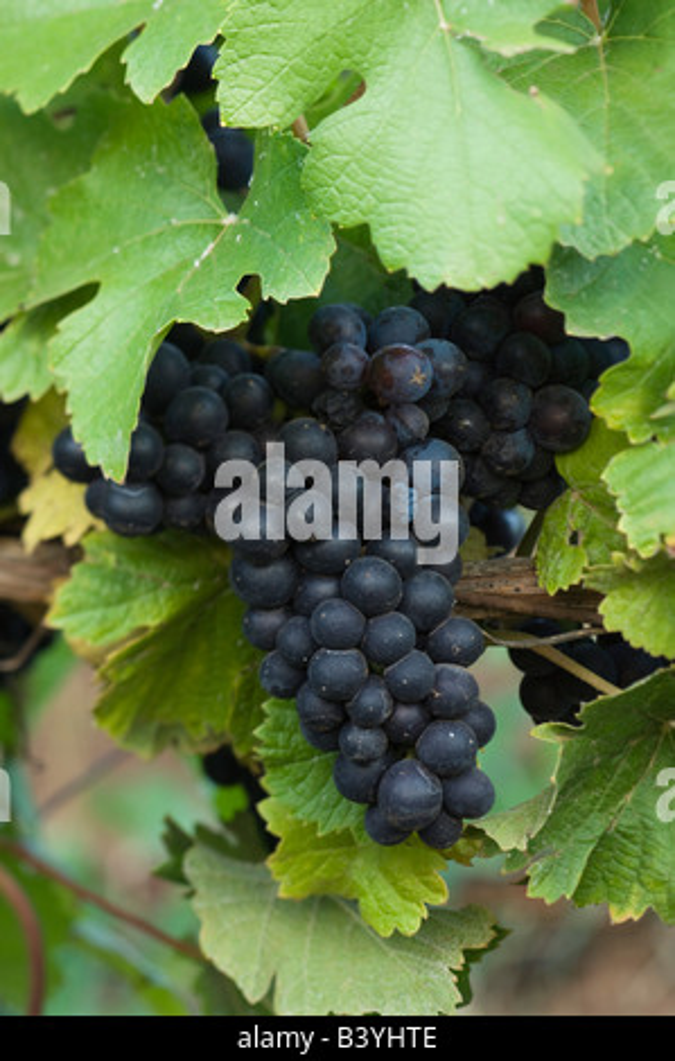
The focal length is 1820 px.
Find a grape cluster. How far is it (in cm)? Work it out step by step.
Location: (565, 685)
Endpoints: (520, 682), (664, 658)
Apparent span = √((664 − 520)² + (682 − 658)²) = 146 px
Actual span ≈ 3.8 cm
Distance from the camera = focal length × actual span / apparent span = 1820 × 3.8 / 146 = 47.4 cm
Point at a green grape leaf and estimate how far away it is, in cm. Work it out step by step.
Location: (163, 258)
Endpoints: (68, 407), (263, 136)
Apparent span = √((263 − 68)² + (407 − 136)²) = 334 px
Actual span ≈ 8.5 cm
Distance from the camera = focal length × actual span / apparent span = 1820 × 8.5 / 334 = 46.3 cm
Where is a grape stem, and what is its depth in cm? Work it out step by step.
Location: (556, 655)
Endpoints: (486, 633), (621, 689)
Apparent span = √((621 − 486)² + (689 − 633)²) = 146 px
Actual span ≈ 3.8 cm
Distance from the camera = focal length × actual span / apparent span = 1820 × 3.8 / 146 = 47.4 cm
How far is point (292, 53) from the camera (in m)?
0.42
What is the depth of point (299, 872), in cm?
48.5
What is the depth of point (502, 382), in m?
0.45
